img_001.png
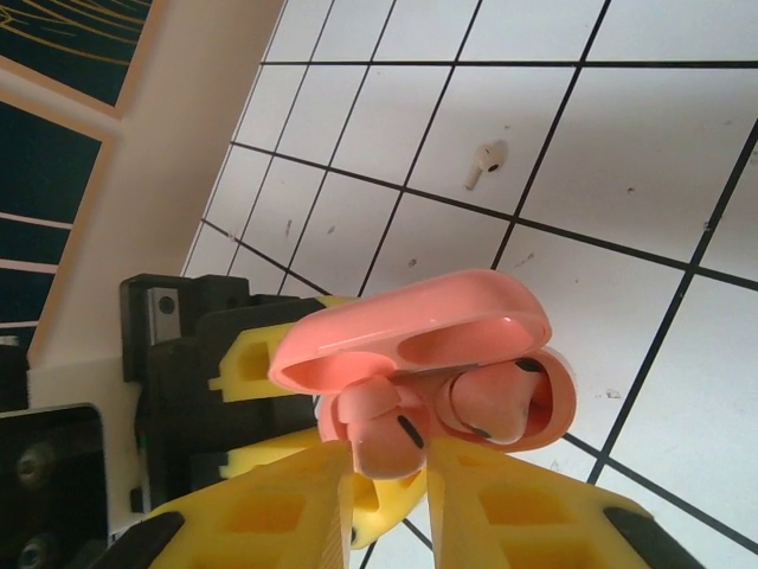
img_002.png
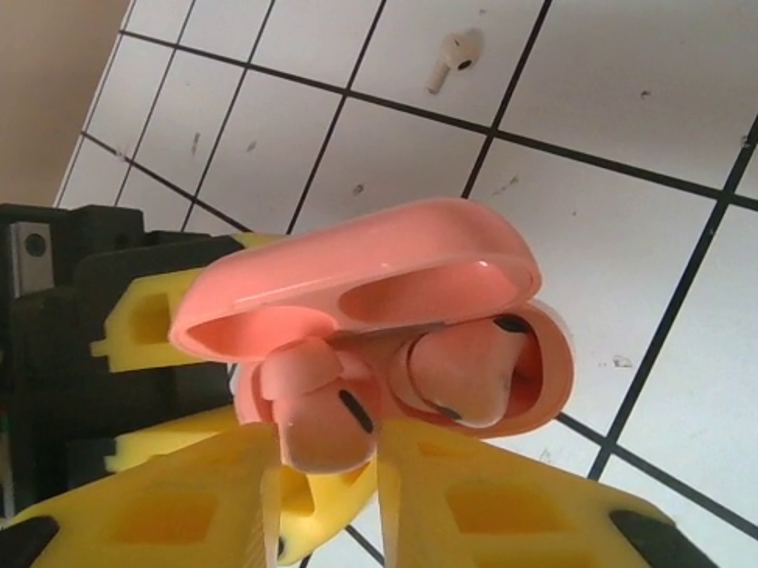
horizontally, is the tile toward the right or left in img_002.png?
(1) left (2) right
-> 2
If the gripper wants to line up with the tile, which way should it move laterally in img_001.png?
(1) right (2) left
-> 1
